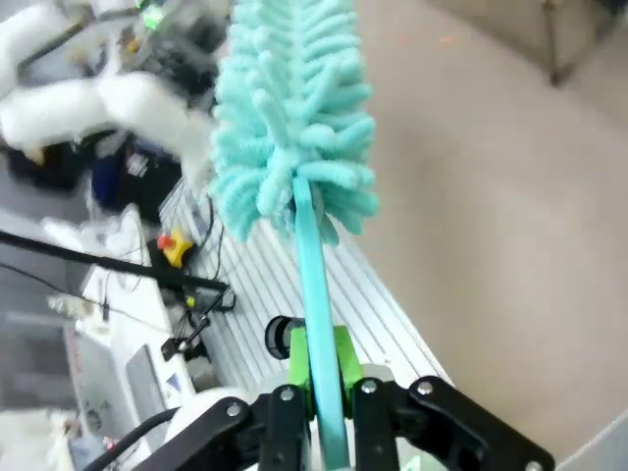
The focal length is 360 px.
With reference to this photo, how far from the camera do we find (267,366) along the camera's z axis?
730 mm

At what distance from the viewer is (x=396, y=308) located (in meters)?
0.57

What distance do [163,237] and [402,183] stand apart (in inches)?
27.73

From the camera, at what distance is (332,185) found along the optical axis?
0.16 m

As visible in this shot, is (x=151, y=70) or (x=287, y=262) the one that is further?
(x=151, y=70)

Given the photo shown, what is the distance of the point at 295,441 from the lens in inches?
3.48

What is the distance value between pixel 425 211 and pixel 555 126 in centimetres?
22.5

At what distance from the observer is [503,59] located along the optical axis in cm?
43.4

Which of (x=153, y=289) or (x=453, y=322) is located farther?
(x=153, y=289)

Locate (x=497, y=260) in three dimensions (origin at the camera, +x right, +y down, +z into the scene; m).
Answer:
(0.228, 0.022, 0.401)

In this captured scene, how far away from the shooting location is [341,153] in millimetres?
162

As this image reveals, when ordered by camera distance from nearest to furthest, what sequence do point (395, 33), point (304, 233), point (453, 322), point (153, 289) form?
1. point (304, 233)
2. point (453, 322)
3. point (395, 33)
4. point (153, 289)

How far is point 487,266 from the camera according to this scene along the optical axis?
0.41m

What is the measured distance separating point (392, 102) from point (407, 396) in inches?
20.43

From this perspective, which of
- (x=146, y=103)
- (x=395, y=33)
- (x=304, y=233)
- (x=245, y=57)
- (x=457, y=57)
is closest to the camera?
(x=304, y=233)

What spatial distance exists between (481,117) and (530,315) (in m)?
0.28

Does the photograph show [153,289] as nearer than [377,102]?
No

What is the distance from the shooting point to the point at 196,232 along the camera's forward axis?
0.97 m

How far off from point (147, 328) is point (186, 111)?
0.57 meters

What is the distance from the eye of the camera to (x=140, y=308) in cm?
88.9

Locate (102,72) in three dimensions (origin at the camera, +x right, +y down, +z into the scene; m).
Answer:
(-1.542, -1.244, 2.032)

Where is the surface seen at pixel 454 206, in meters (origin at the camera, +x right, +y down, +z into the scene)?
(0.188, -0.049, 0.446)

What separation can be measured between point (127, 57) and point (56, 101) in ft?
5.53
